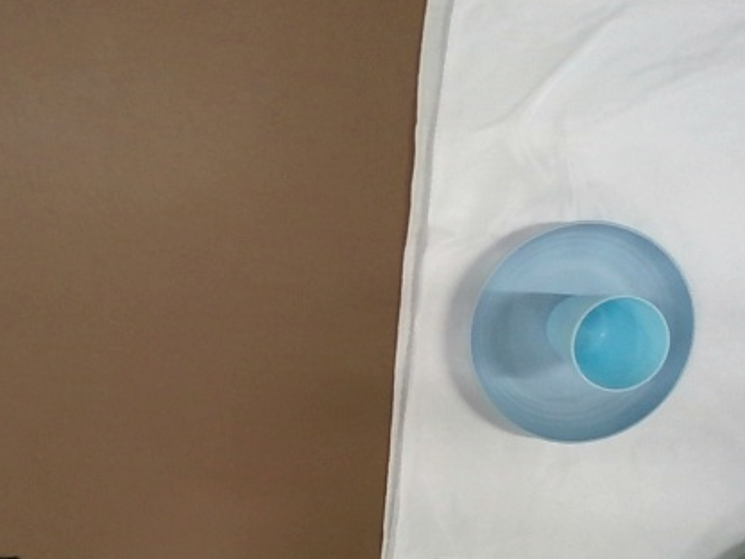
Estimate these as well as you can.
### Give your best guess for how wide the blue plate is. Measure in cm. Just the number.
19.6

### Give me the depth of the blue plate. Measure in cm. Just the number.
60.7

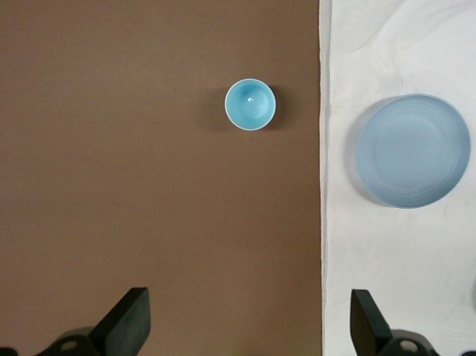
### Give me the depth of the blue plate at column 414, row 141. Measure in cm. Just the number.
59.2

